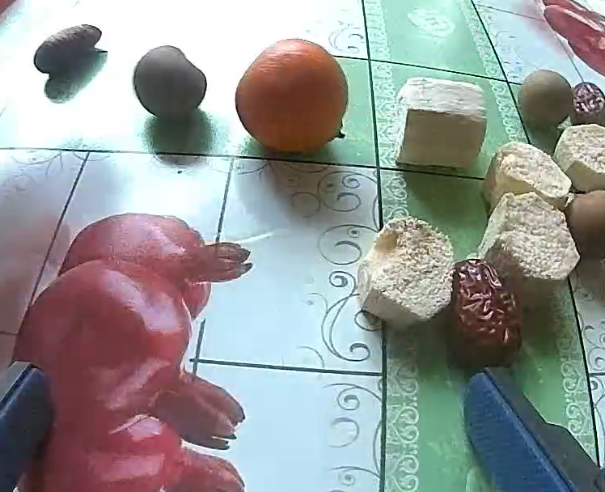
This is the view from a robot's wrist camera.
* **the surface at (455,239) observed depth:** 14.6 centimetres
* **estimated depth of the surface at (298,240):** 14.1 centimetres
* **the surface at (316,95) range from camera:** 14.0 centimetres
